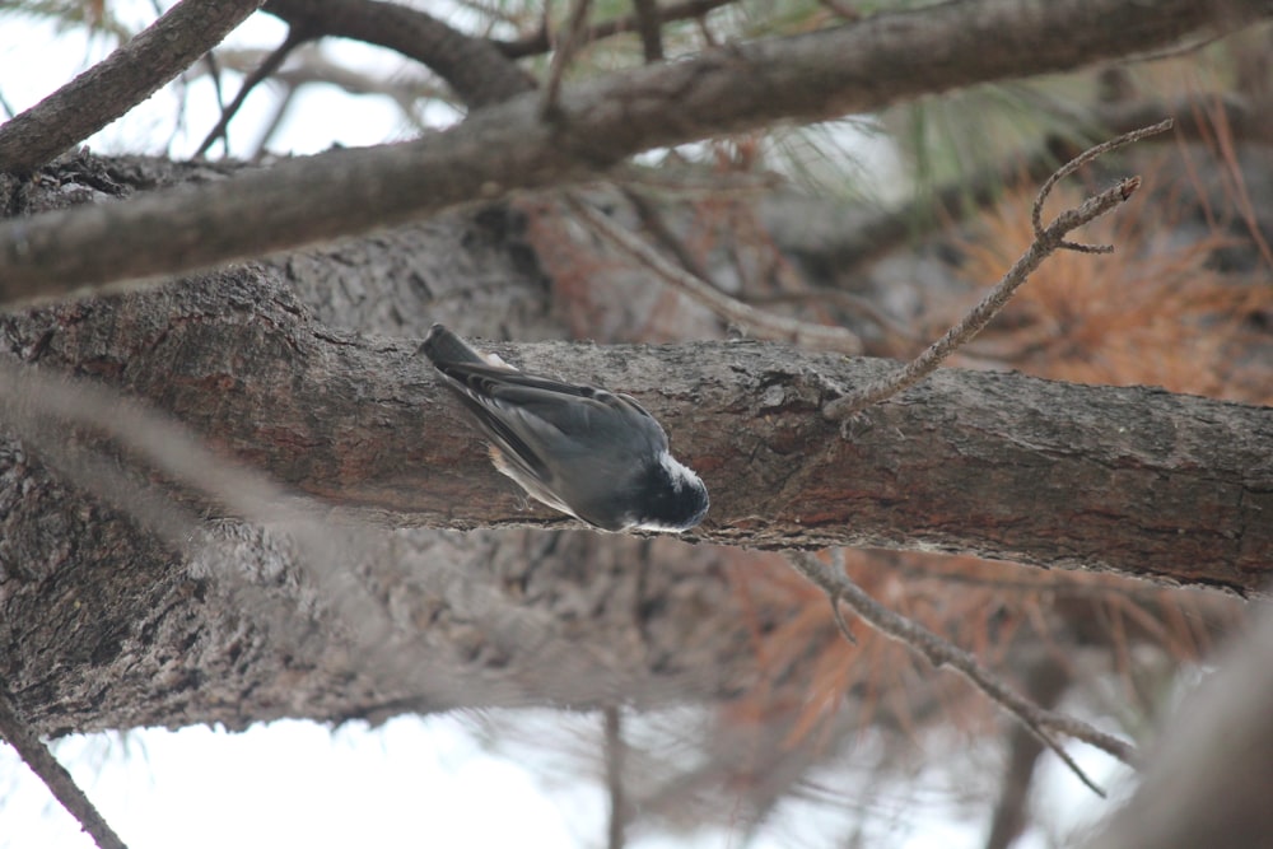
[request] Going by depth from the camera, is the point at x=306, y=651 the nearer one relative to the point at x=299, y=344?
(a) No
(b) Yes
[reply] a
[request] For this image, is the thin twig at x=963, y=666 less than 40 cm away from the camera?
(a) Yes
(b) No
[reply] b
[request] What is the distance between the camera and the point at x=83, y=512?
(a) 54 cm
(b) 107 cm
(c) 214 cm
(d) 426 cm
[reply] a
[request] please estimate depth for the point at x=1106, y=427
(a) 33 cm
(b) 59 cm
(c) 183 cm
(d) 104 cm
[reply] b
